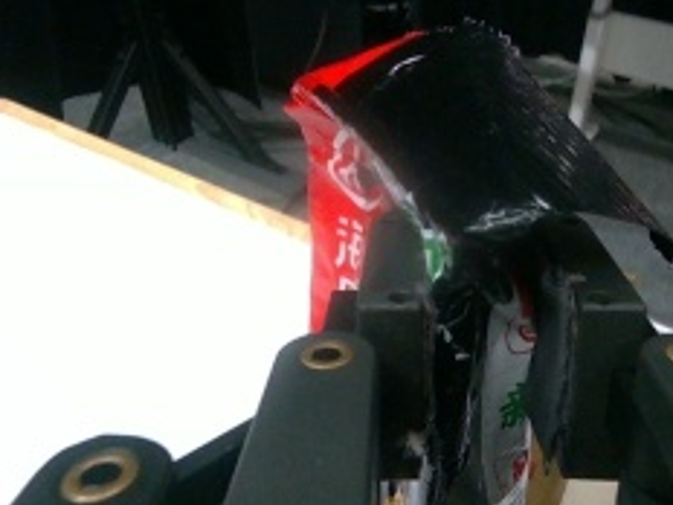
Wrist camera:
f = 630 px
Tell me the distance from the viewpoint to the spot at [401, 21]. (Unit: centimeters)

Roughly 177.4 cm from the viewpoint.

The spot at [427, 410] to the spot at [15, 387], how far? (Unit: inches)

15.3 in

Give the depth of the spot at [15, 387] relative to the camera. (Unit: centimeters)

Estimated at 40.6 cm.

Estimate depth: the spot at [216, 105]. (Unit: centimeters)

It's about 166.0 cm away.

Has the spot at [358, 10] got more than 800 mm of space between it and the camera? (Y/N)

Y.

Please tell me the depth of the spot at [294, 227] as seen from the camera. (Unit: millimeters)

The camera is 516 mm from the spot at [294, 227].

